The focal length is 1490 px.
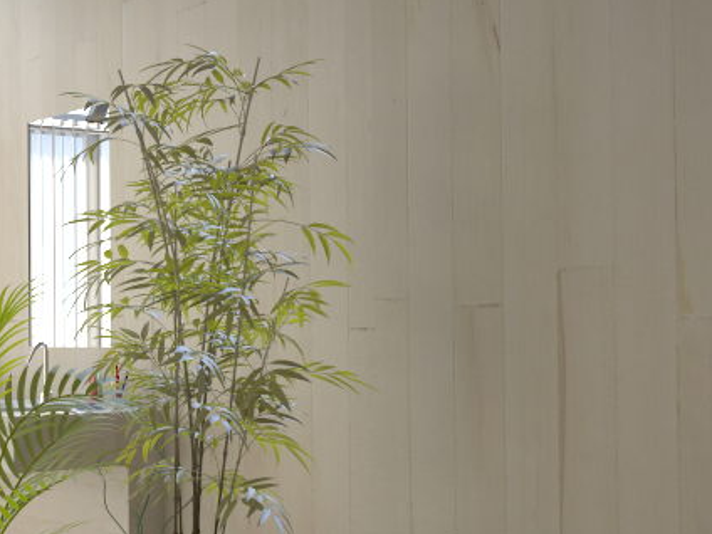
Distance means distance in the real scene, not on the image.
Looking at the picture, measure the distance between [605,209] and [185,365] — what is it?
112cm

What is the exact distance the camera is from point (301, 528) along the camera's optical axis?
4.31m

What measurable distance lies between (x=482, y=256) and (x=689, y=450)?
790mm

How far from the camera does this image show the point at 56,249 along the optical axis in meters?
5.58

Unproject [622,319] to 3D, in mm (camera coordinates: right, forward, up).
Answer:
(601, 3337, -120)

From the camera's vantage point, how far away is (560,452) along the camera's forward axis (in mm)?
3483

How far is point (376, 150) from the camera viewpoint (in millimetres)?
4057

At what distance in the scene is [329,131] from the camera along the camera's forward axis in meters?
4.23

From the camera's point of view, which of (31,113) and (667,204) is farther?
(31,113)

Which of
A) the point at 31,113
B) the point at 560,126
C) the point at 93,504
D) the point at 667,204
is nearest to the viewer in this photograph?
the point at 667,204

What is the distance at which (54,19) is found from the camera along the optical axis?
561 cm

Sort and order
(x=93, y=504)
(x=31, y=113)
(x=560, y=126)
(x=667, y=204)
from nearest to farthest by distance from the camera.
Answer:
(x=667, y=204) < (x=560, y=126) < (x=93, y=504) < (x=31, y=113)

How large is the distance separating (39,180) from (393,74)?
2.15 metres

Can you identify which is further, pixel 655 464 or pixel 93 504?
pixel 93 504

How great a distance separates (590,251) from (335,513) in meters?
1.21

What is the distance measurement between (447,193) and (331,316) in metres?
0.59

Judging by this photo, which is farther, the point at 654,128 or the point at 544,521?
the point at 544,521

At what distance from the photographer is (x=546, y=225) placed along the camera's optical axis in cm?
353

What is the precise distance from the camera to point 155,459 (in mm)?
4907

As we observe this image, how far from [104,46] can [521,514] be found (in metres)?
2.55

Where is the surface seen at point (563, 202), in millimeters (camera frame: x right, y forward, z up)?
(488, 3492, 152)

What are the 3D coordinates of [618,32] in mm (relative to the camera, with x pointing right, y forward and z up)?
(595, 3364, 529)

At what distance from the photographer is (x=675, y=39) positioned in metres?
3.23
